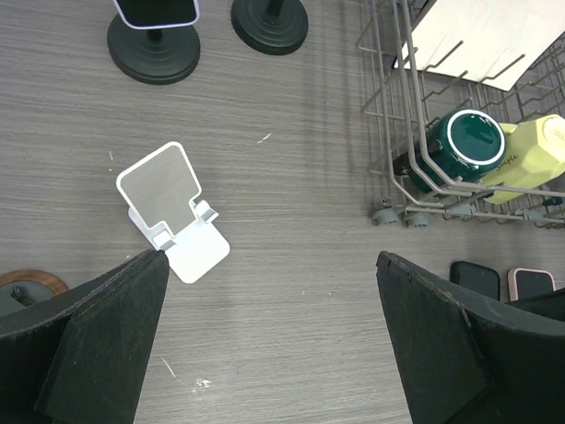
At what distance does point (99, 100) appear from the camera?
0.424m

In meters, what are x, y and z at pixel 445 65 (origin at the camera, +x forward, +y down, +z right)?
(0.519, -0.210, 0.234)

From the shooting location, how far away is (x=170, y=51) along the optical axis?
1.465 ft

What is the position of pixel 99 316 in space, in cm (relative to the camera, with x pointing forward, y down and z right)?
(9.1, 2.7, -4.7)

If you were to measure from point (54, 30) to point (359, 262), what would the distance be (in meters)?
0.468

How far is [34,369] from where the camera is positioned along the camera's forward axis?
2.64 inches

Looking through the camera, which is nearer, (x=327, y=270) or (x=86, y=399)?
(x=86, y=399)

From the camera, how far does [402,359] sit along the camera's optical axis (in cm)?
12.2

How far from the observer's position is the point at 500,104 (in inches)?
23.10

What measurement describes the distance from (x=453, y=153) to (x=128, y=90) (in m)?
0.386

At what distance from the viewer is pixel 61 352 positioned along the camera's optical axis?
0.075 m

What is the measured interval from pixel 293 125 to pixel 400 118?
162 mm

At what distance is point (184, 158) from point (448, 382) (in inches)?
11.05

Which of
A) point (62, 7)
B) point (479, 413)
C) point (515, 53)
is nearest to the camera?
point (479, 413)

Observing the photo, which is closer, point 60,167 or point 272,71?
point 60,167

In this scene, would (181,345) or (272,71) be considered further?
(272,71)

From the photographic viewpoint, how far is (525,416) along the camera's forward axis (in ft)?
0.216

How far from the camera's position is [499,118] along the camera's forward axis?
58.4 centimetres

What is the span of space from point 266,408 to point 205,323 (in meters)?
0.113

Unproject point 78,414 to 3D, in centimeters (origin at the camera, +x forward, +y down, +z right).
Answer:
(8.2, 4.7, -4.7)

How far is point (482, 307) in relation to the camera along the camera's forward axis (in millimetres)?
88

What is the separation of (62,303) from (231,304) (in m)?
0.329

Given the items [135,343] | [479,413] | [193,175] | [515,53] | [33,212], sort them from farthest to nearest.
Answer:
[515,53]
[33,212]
[193,175]
[135,343]
[479,413]
